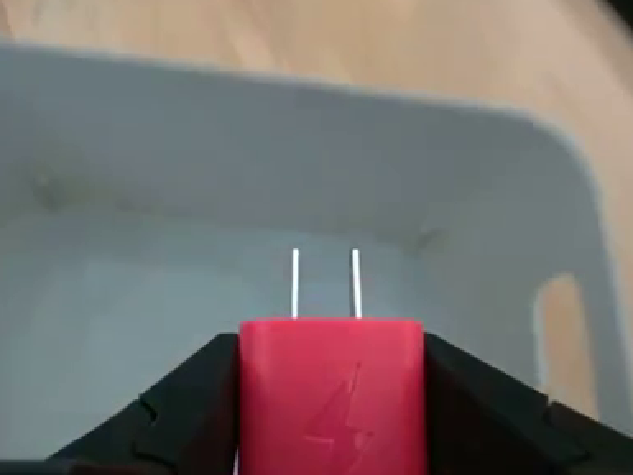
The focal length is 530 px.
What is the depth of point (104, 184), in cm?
19.4
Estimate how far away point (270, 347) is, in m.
0.088
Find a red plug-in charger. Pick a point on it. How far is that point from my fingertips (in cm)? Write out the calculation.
Where the fingertips would meet: pixel (323, 355), depth ≈ 10.9 cm
Red plug-in charger: pixel (331, 434), depth ≈ 8.5 cm
Ahead = object depth - fingertip depth = 8.5 - 10.9 = -2.4 cm
Right of the fingertips ≈ -0.1 cm
Down from the fingertips ≈ 0.9 cm
Total distance = √(ahead² + right² + down²) = √((-2.4)² + (-0.1)² + 0.9²) = 2.6 cm
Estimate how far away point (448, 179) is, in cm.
17.3
